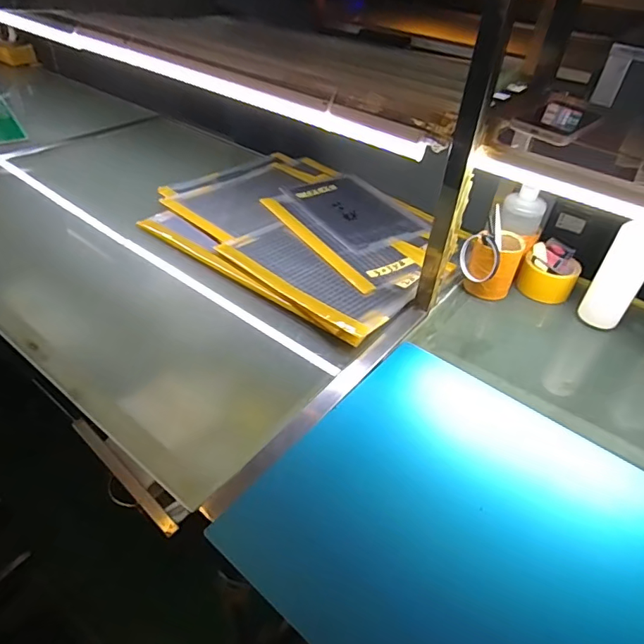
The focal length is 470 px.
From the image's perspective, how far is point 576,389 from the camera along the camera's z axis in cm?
88.9

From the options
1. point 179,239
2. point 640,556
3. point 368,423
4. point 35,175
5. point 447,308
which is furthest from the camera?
point 35,175

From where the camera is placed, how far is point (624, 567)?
627 mm

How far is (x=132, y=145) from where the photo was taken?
140.6 centimetres

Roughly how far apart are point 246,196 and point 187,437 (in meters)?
0.620

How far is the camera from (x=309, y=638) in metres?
0.463

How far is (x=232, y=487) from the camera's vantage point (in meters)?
0.556

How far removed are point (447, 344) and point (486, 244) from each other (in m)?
0.187

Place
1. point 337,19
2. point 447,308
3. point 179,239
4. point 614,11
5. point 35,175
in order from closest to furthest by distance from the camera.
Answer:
1. point 447,308
2. point 179,239
3. point 35,175
4. point 614,11
5. point 337,19

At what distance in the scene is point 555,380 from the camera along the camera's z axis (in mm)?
915

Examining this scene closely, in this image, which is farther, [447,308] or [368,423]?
[368,423]

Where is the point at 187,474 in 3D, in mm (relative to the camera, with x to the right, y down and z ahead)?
(-167, 189, 581)

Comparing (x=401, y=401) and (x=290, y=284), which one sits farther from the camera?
(x=401, y=401)

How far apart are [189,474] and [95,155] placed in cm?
116.9

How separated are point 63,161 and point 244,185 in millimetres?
626

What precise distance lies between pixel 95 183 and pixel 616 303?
4.529 feet

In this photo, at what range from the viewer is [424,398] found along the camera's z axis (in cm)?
104.6

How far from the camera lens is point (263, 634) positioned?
94.5cm

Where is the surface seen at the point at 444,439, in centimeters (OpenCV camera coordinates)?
(25.9, 24.9, 99.3)

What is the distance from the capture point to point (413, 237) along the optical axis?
964 millimetres

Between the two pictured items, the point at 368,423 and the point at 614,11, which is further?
the point at 614,11

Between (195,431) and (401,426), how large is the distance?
1.736 feet

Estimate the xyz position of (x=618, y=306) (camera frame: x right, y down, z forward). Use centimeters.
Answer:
(49.0, -2.5, 77.4)
